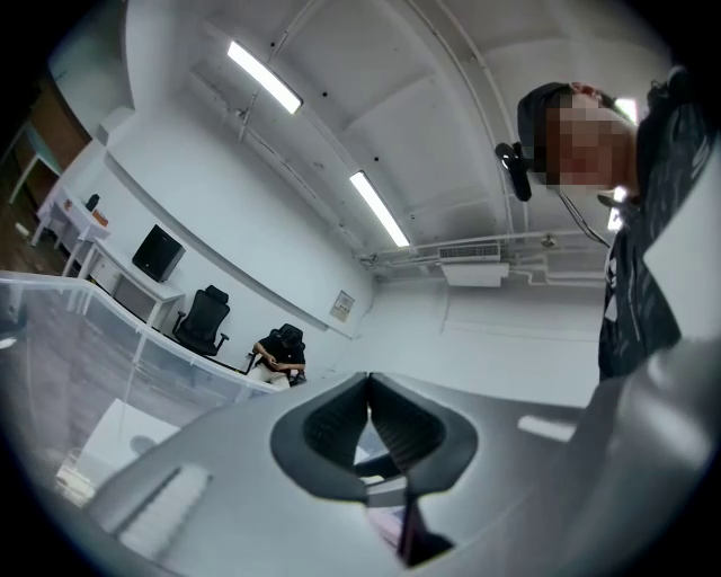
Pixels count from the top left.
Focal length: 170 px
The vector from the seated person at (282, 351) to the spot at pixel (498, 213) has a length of 324 cm.
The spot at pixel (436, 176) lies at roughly 190 cm from the camera.
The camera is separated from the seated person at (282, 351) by 178 cm.
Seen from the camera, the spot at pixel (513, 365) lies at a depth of 175 cm.
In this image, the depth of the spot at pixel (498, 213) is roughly 183 cm.
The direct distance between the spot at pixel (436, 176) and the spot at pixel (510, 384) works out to 291 cm.
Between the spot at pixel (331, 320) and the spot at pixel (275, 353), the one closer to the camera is the spot at pixel (275, 353).
